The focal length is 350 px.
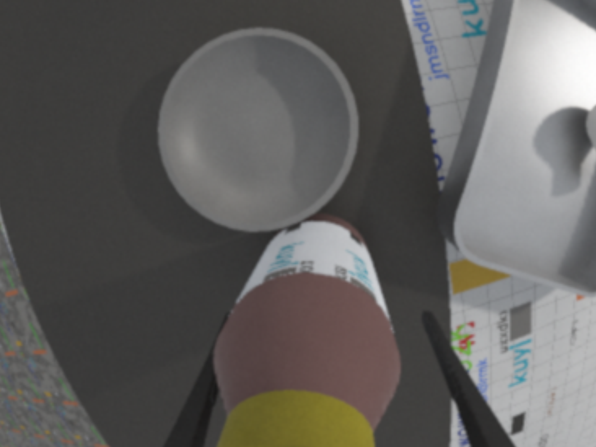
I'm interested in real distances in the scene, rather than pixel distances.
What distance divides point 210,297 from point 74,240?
8.8 cm

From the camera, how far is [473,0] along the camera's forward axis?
12.4cm

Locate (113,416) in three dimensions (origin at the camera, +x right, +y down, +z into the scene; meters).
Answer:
(-0.137, 0.141, 0.205)

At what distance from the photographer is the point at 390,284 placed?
15.9 centimetres

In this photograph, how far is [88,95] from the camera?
0.150 m

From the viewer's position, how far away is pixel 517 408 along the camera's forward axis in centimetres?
17.5

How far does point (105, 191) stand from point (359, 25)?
147 millimetres

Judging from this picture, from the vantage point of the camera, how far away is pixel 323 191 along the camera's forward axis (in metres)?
0.136

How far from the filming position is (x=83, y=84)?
0.149 metres

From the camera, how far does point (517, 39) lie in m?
0.122

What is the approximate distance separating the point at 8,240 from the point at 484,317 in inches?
11.58

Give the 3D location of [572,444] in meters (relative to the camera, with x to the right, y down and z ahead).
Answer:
(0.224, 0.185, 0.183)

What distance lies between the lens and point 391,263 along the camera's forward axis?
0.157 metres

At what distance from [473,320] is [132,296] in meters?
0.183
